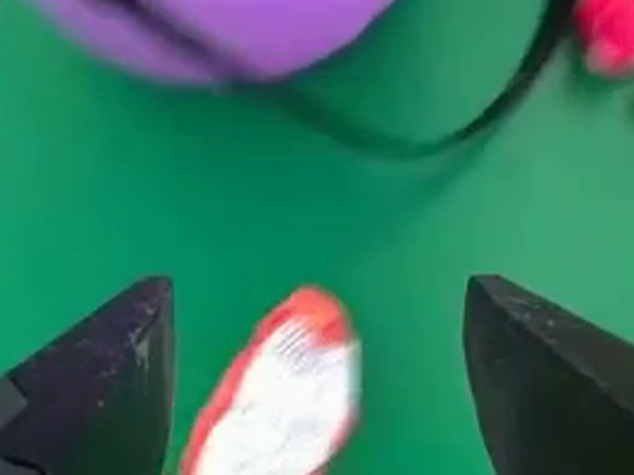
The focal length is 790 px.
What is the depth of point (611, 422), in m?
0.072
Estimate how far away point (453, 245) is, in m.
0.253
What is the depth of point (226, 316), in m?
0.257
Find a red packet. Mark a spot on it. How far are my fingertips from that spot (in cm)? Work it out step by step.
Where the fingertips would meet: at (327, 316), depth ≈ 10.9 cm
Red packet: at (277, 422), depth ≈ 23.0 cm
Ahead = object depth − fingertip depth = 23.0 − 10.9 = 12.1 cm
Right of the fingertips ≈ -0.3 cm
Down from the fingertips ≈ 5.2 cm
Straight-line distance = √(ahead² + right² + down²) = √(12.1² + (-0.3)² + 5.2²) = 13.2 cm
